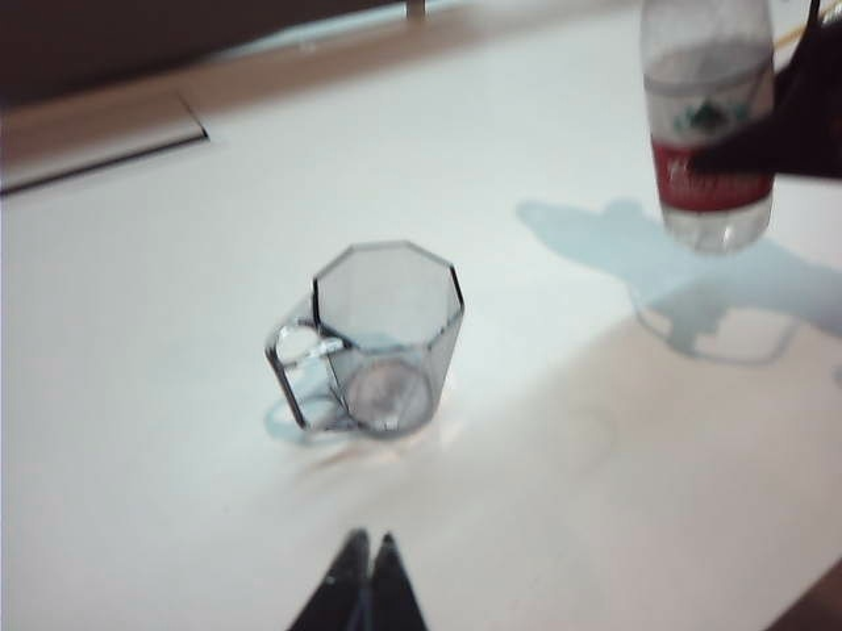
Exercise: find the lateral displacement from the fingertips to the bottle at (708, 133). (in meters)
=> 0.159 m to the right
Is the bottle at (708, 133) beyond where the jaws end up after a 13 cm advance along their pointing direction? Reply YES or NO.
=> YES
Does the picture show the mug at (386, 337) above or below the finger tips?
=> above
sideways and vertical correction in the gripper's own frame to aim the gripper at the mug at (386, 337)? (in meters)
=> 0.024 m to the left, then 0.122 m down
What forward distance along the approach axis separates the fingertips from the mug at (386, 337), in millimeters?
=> 271 mm
